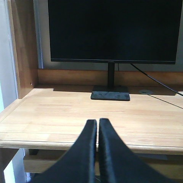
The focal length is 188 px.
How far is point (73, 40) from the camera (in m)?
0.824
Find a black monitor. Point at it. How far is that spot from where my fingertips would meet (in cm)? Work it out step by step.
Where the fingertips would meet: pixel (97, 132), depth: about 12.0 cm
Black monitor: pixel (114, 31), depth: about 80.7 cm
Ahead = object depth - fingertip depth = 80.7 - 12.0 = 68.7 cm
Right of the fingertips: about 7.4 cm
Down from the fingertips: about -26.2 cm
Total distance = sqrt(ahead^2 + right^2 + down^2) = sqrt(68.7^2 + 7.4^2 + (-26.2)^2) = 73.9 cm
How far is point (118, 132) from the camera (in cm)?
55.6
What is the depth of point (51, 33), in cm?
79.3
